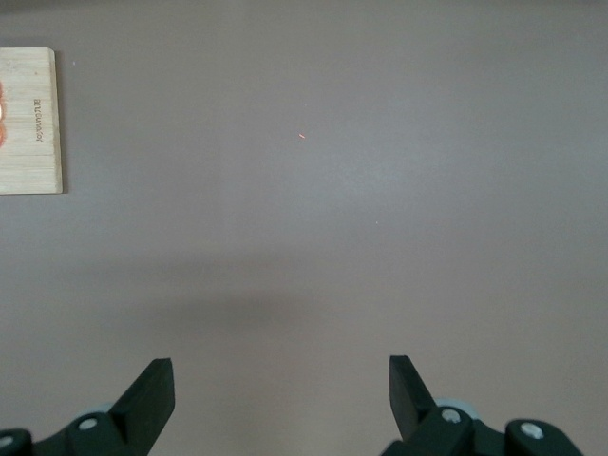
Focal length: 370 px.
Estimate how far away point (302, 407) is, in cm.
65.3
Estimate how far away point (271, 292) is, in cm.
63.9
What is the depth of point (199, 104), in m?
0.618
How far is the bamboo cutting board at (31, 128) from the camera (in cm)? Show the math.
Real size ≈ 23.5 cm
Edges: (31, 48), (31, 193)
Apparent size = 193 - 48 = 145 px
Depth = focal length × real size / apparent size = 370 × 23.5 / 145 = 60.0 cm
